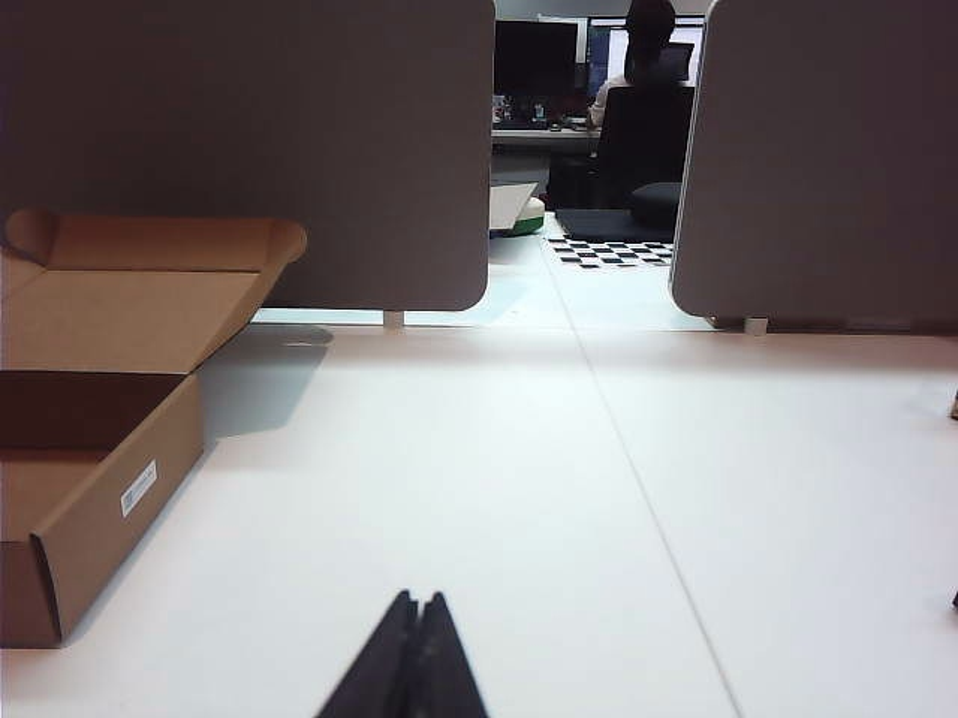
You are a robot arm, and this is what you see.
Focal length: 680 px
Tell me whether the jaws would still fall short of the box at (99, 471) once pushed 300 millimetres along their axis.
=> nope
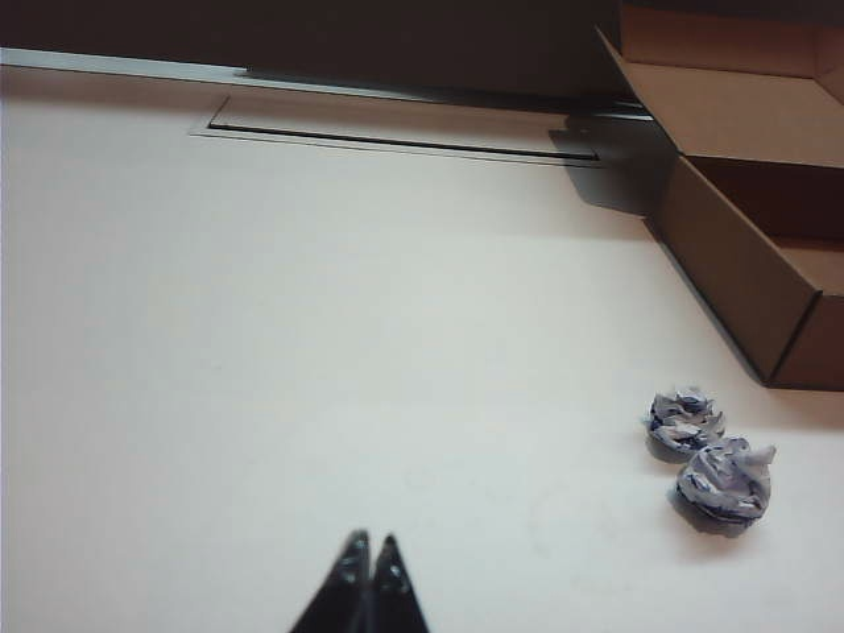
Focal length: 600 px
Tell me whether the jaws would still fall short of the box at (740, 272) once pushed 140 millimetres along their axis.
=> yep
